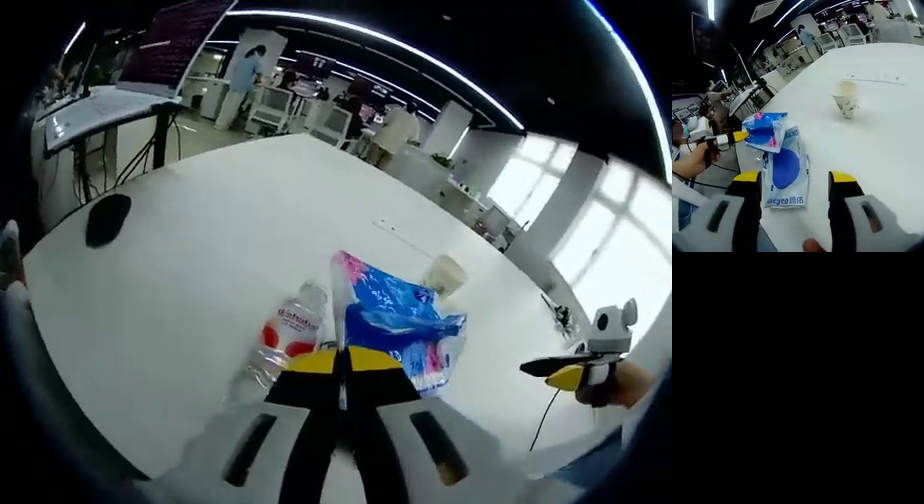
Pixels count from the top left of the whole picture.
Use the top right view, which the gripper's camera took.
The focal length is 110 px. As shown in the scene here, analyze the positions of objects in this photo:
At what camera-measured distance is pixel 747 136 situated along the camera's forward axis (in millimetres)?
292

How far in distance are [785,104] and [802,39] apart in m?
3.50

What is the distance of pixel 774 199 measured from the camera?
208 mm

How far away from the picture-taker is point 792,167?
25.2 cm

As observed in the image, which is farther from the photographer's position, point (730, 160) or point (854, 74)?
point (730, 160)

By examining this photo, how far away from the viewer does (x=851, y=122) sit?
0.27 meters

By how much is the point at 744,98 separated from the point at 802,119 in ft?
1.50

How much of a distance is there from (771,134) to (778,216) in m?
0.21

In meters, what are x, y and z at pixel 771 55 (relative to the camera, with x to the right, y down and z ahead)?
(-1.291, -3.535, 4.611)

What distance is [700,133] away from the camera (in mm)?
210

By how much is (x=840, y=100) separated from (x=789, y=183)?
0.729ft

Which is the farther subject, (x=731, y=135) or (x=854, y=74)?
(x=854, y=74)

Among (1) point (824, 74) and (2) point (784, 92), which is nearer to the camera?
(1) point (824, 74)

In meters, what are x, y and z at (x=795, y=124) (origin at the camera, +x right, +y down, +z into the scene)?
(-0.010, -0.007, 0.399)

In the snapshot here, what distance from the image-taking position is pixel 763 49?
434.0 cm

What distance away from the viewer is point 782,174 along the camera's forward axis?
25.1cm

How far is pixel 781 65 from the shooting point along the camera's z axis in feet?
14.48
